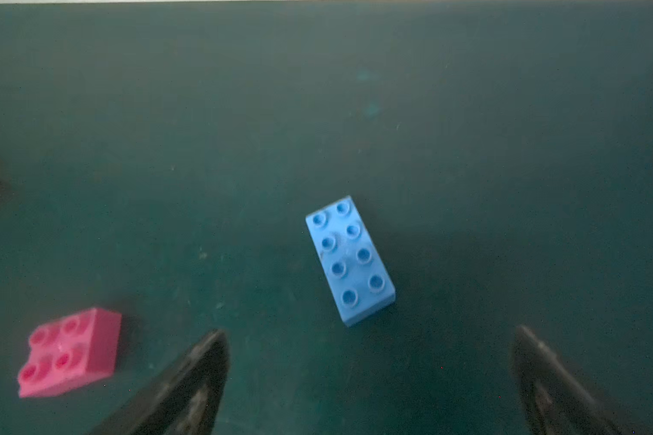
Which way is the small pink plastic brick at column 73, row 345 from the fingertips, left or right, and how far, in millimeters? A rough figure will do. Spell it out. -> left by one hundred sixty-one millimetres
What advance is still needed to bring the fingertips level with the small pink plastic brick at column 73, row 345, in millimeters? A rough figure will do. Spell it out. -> forty-three millimetres
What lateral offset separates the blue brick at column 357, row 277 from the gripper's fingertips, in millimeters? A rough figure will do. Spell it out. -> left by two millimetres
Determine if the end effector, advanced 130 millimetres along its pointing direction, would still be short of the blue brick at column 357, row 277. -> nope
